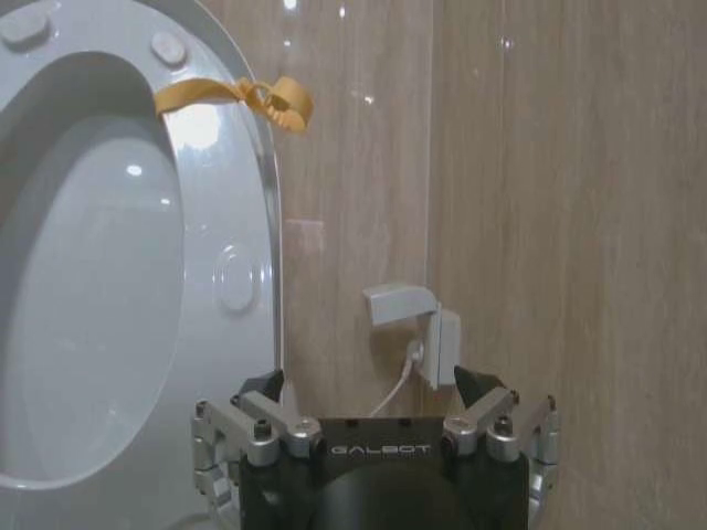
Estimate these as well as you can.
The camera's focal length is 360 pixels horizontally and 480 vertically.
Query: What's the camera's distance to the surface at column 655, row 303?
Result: Roughly 297 millimeters from the viewpoint.
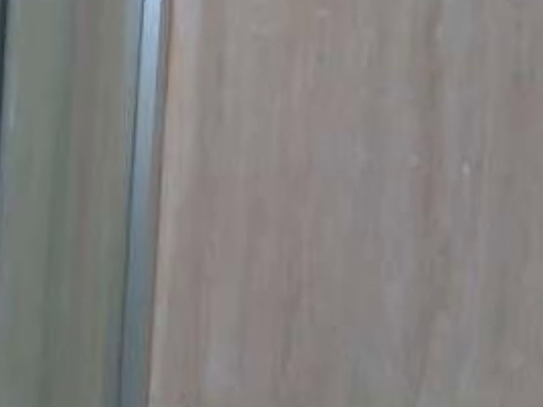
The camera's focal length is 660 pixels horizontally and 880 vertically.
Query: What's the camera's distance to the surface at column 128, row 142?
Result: Roughly 810 millimeters from the viewpoint.
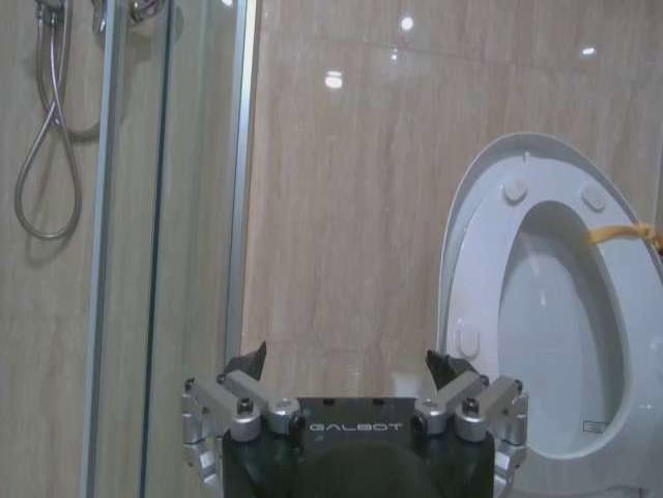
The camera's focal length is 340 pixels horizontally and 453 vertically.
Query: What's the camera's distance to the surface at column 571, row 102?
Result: Roughly 847 millimeters from the viewpoint.
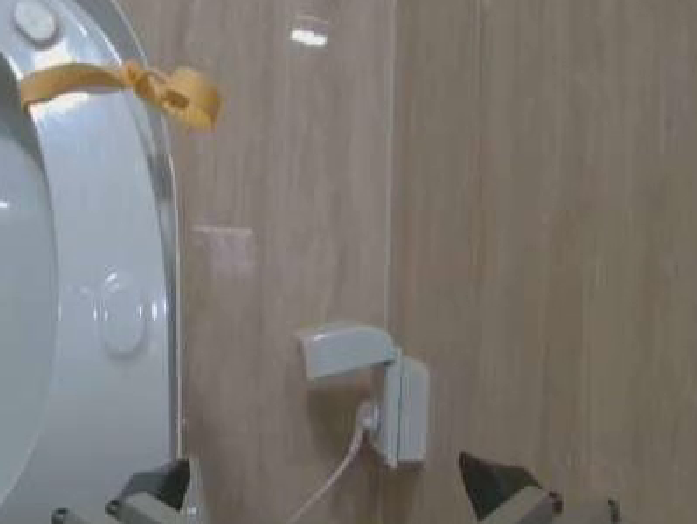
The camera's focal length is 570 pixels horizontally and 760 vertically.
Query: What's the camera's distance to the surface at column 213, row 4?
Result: Roughly 752 millimeters from the viewpoint.
